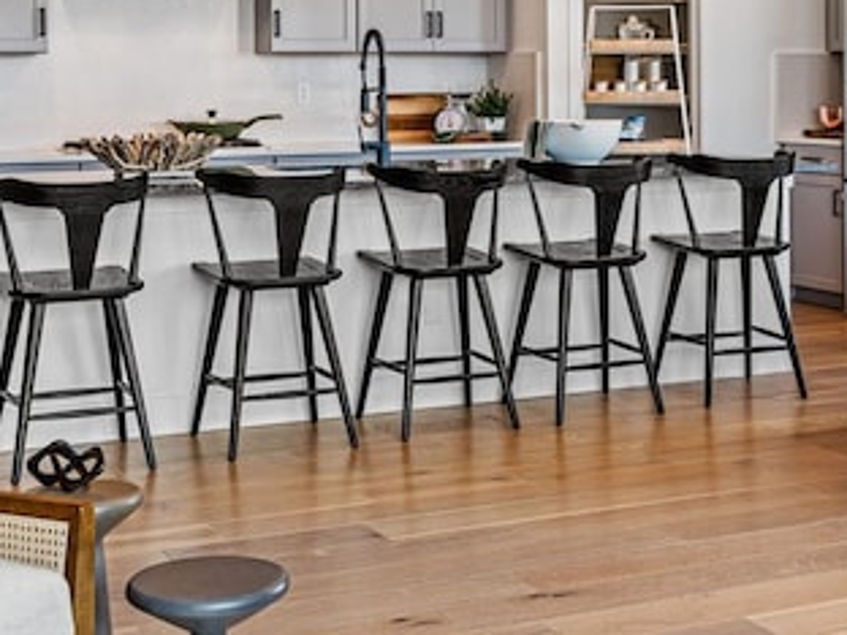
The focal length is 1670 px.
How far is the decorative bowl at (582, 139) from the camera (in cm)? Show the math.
Endpoints: (543, 142), (619, 142)
Actual size ~ 28.3 cm
Size in pixels = 619 - 543 = 76 px
Depth = focal length * actual size / size in pixels = 1670 * 28.3 / 76 = 621.9 cm
